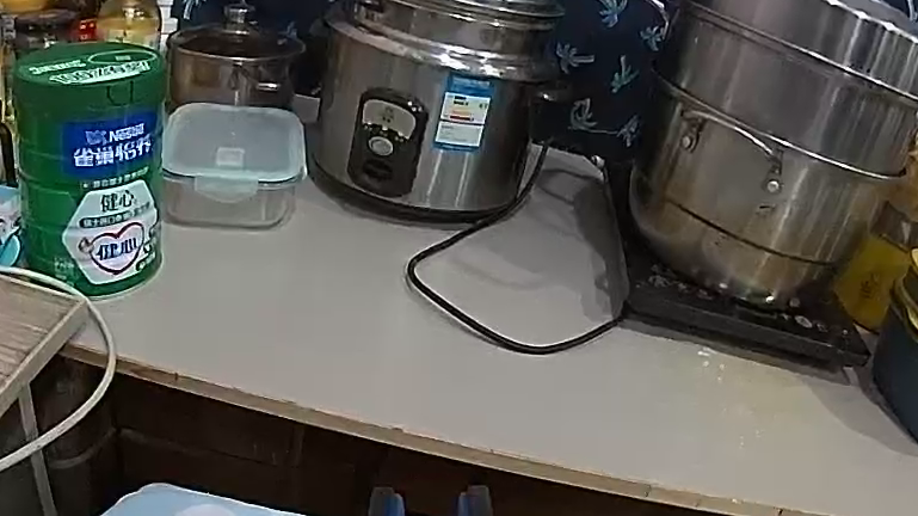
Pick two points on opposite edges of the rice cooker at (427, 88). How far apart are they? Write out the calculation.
True size ~ 22.1 cm
Endpoints: (326, 65), (534, 114)
Size in the image = sqrt((534 - 326)**2 + (114 - 65)**2) = 214 px
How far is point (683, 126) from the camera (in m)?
0.648
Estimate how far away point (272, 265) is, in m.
0.660
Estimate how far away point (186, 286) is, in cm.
60.9
